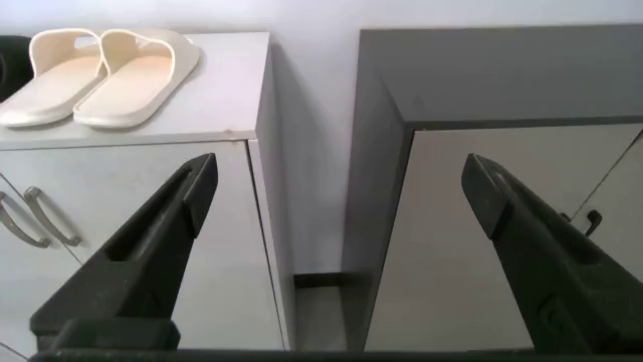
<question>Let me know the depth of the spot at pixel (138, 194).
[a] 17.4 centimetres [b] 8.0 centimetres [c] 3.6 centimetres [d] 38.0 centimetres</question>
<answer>d</answer>
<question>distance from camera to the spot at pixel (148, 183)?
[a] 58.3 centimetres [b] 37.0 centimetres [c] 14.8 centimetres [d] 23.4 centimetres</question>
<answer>b</answer>
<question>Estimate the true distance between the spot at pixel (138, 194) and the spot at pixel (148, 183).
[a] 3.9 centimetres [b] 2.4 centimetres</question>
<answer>b</answer>
